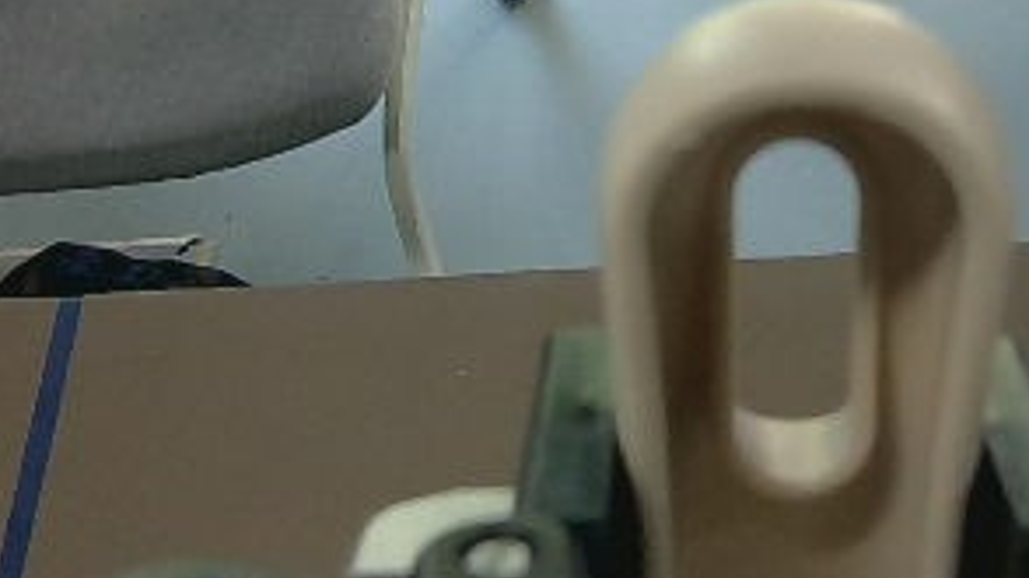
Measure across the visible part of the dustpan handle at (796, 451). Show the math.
True size ≈ 2.8 cm
Edge pixels: (624, 451), (974, 451)
Apparent size = 974 − 624 = 350 px
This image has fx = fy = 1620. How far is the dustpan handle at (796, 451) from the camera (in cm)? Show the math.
Depth = focal length × true size / apparent size = 1620 × 2.8 / 350 = 13.0 cm
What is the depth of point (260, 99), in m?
1.118
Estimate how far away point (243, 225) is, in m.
1.599
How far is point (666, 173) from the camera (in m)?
0.120
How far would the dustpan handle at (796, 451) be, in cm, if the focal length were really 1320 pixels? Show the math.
Depth = focal length × true size / apparent size = 1320 × 2.8 / 350 = 10.6 cm
